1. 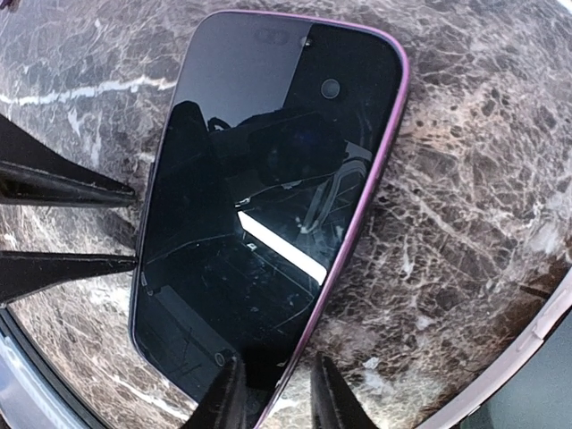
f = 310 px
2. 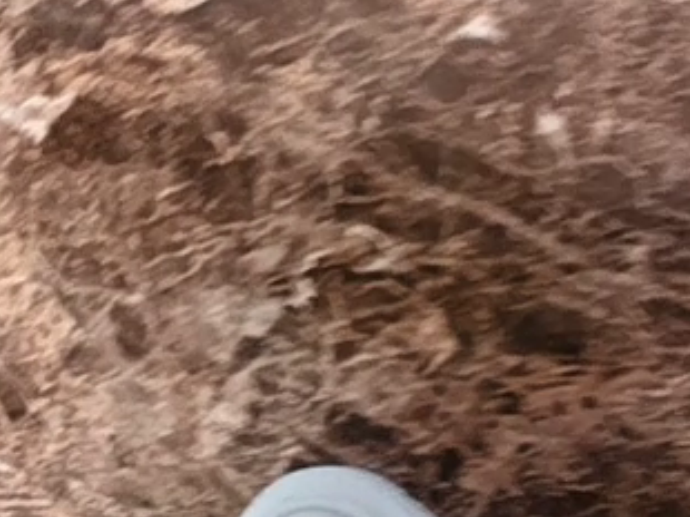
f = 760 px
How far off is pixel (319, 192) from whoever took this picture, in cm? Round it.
I'd say 13 cm.
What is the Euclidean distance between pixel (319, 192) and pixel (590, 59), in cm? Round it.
Just about 5 cm.
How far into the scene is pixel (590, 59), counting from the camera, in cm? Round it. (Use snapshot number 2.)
Estimated at 12 cm.
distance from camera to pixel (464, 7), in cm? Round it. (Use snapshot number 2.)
The depth is 13 cm.
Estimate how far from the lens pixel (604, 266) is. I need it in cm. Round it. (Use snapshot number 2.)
12 cm from the camera.
